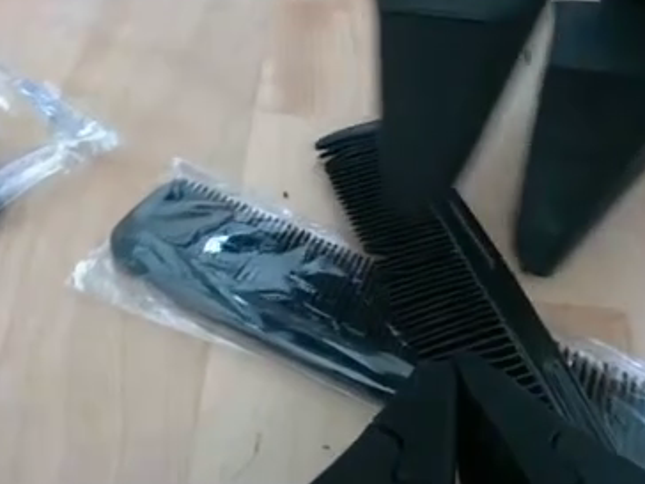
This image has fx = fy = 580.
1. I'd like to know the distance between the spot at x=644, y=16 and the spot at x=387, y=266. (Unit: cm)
7.6 cm
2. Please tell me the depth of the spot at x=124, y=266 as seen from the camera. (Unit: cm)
10.9 cm
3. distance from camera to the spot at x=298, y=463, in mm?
93 mm
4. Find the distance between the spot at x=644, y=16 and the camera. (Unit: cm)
11.5 cm
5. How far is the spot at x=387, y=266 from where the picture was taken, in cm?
11.2 cm
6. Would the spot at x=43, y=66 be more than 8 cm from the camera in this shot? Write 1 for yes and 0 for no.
1
